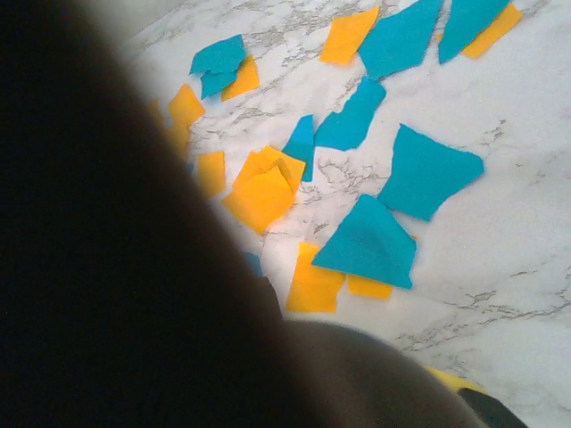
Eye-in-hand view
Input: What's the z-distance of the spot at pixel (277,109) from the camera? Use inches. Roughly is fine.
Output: 14
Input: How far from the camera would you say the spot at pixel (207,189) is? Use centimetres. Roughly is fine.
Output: 38
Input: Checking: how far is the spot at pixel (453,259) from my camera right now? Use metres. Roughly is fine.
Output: 0.24
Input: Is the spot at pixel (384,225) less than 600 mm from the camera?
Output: Yep.
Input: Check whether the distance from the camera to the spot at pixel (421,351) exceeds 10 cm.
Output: Yep.
